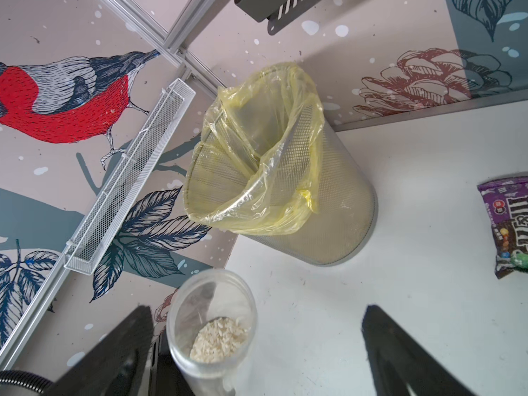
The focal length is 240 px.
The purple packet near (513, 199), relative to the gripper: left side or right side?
Right

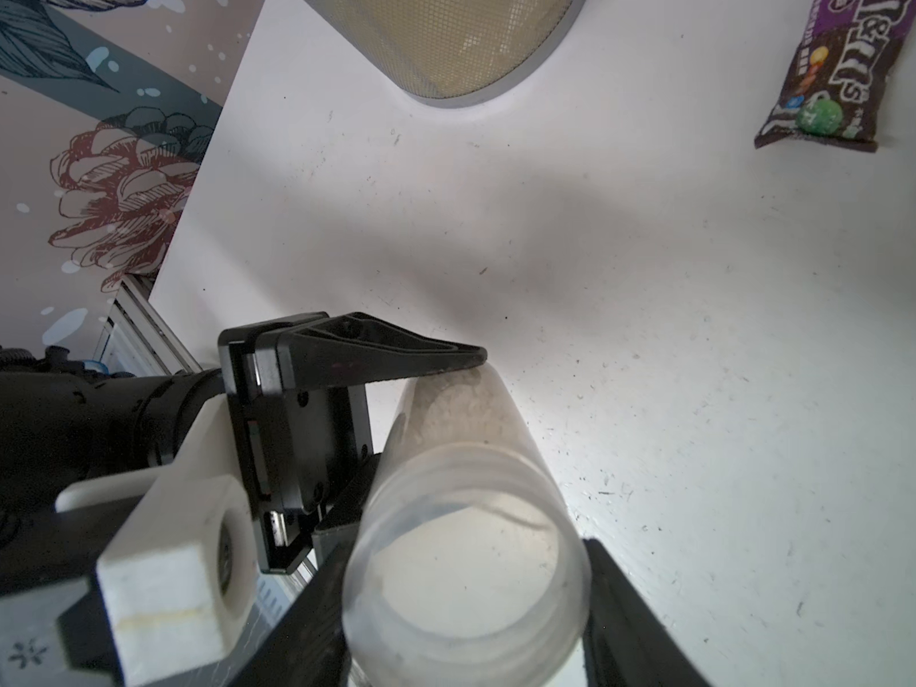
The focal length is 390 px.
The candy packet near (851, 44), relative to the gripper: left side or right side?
Right

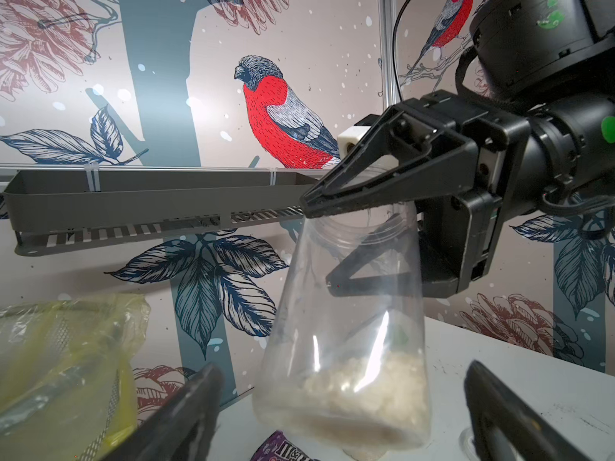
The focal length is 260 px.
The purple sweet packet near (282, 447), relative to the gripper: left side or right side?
Left

